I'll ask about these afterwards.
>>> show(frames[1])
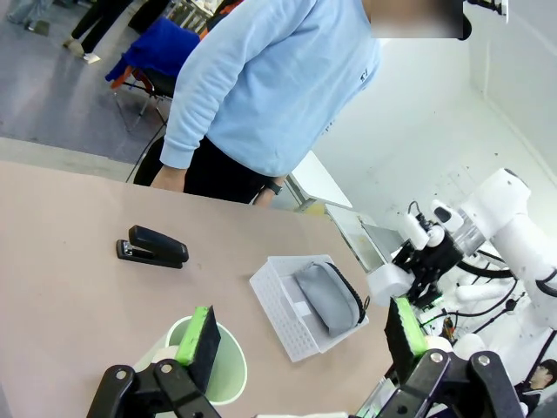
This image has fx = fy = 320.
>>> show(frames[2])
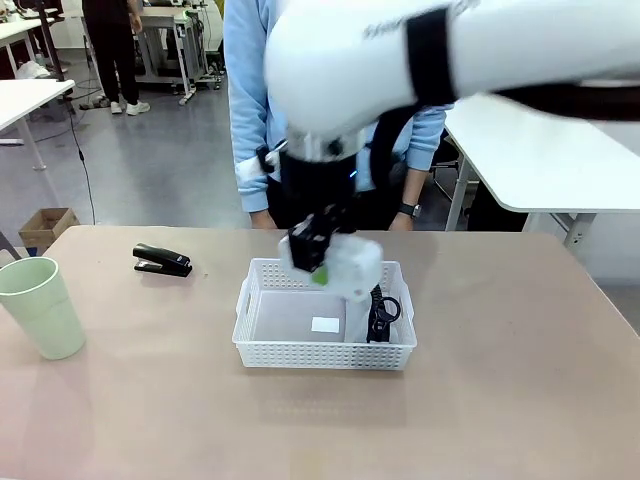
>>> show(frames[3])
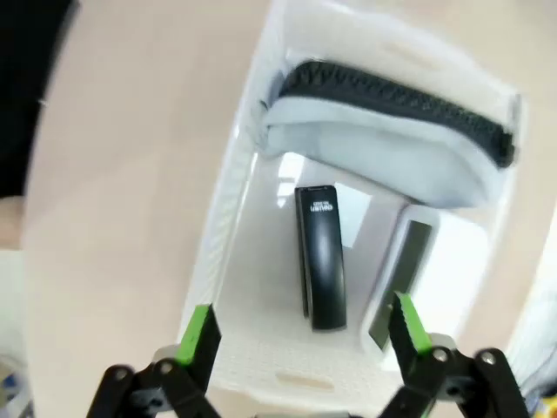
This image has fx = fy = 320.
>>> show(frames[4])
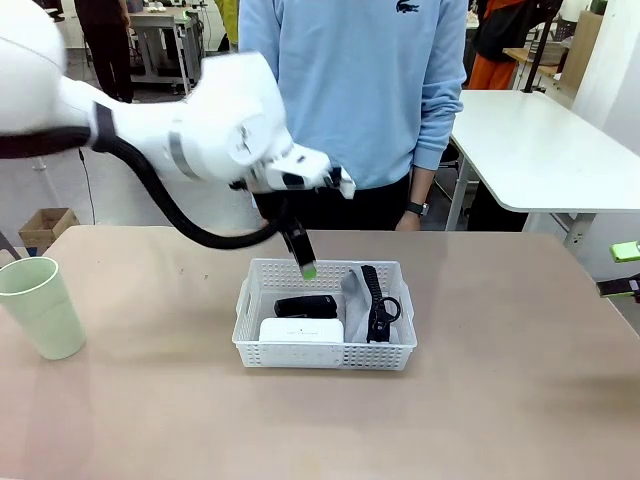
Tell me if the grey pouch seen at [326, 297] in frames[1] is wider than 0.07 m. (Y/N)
Y

